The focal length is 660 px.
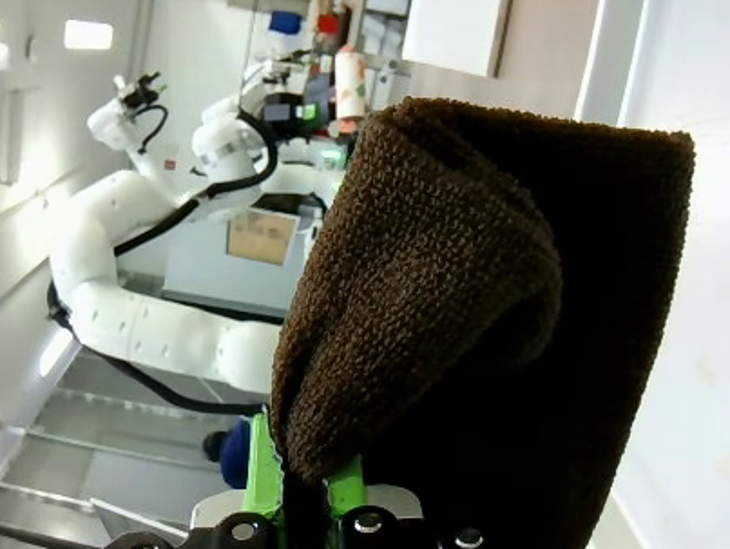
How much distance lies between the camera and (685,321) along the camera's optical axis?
0.32m

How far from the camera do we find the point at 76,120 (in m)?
4.21

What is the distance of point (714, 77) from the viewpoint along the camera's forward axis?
308 mm

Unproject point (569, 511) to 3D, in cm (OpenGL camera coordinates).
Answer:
(4.5, -5.1, -13.3)

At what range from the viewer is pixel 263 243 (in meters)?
3.52

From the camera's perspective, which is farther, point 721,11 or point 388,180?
point 721,11

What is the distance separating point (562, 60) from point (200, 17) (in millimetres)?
5782

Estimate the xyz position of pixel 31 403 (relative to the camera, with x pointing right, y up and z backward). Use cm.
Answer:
(-221.8, -88.8, -400.2)

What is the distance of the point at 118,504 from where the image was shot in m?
3.68

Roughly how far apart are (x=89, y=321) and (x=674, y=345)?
2.903 feet

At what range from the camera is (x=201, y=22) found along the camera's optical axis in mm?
5617

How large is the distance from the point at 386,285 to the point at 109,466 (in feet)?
14.35

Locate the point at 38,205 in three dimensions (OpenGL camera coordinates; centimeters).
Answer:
(-204.3, 43.1, -380.2)

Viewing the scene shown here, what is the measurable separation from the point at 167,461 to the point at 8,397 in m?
1.15

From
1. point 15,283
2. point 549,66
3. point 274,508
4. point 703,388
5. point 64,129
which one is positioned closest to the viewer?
point 274,508

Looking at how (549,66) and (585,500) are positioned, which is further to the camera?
(549,66)

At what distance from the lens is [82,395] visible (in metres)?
4.56

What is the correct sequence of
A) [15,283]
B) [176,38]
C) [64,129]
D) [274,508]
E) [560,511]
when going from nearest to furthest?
[274,508] → [560,511] → [15,283] → [64,129] → [176,38]

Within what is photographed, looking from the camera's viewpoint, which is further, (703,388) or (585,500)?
(703,388)

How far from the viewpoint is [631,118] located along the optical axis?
39.5 cm

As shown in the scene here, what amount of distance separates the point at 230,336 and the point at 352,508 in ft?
3.04

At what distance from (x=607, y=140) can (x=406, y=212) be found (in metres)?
0.04

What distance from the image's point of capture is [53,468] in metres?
3.76
